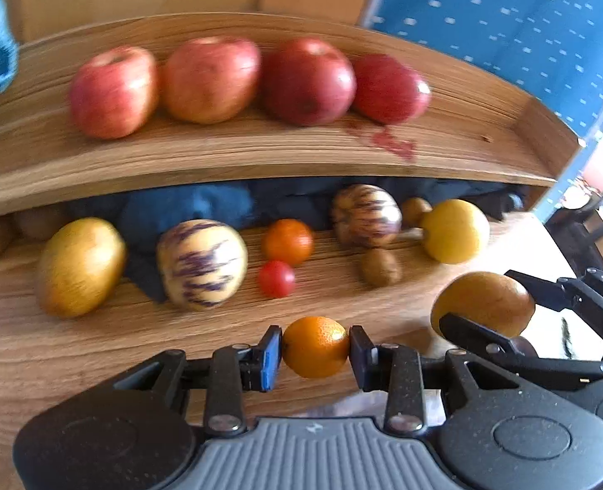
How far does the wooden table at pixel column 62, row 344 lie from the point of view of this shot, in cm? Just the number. 14.5
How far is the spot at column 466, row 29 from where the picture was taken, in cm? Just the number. 22.6
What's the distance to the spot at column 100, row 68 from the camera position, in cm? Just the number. 12.9
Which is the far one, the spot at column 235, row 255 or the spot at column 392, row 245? spot at column 392, row 245
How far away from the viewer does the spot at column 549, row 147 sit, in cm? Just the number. 30.2
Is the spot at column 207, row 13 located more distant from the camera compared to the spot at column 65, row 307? yes
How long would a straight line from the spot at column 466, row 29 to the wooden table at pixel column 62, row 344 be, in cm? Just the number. 43.3
